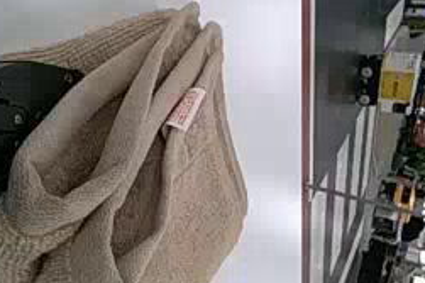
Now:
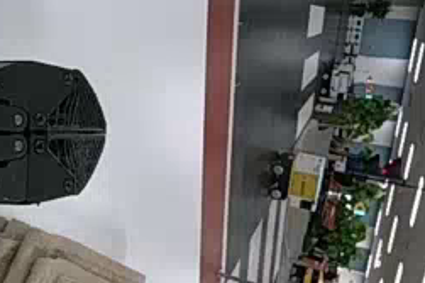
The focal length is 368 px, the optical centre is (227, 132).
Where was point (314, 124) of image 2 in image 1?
[404, 31]
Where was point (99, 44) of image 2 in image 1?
out of view
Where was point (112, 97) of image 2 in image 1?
out of view
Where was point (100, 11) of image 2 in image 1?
out of view
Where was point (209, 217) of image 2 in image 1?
hidden
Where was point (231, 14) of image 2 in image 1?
out of view
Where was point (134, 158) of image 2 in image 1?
out of view
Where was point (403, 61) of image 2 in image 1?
out of view
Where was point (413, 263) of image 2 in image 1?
out of view
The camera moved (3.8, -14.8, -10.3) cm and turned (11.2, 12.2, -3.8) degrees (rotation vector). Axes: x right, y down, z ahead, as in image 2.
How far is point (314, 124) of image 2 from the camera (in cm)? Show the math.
In image 1: (404, 31)
Lens distortion: small
Without the rotation = (404, 31) rotated by (-11.2, -12.2, 3.8) degrees = (315, 118)
Parallax in y = 118 − 124 = -6 px, too small to triangulate
Depth by eye ≈ 844.7 cm
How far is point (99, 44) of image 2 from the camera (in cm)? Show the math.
In image 1: out of view, so can't triangulate
Depth by eye ≈ 30.1 cm
